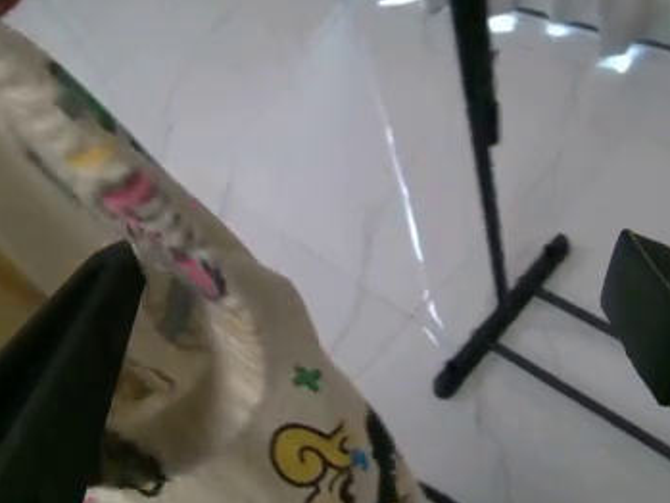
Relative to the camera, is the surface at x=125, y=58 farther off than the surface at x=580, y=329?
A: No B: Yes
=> B
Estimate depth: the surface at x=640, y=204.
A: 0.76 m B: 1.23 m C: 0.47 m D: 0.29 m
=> B
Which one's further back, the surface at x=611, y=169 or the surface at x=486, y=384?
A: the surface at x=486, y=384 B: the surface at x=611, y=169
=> B
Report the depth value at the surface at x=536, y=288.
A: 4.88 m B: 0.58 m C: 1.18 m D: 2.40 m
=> C
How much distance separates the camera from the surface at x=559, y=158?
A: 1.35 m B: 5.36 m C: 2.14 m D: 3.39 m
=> A
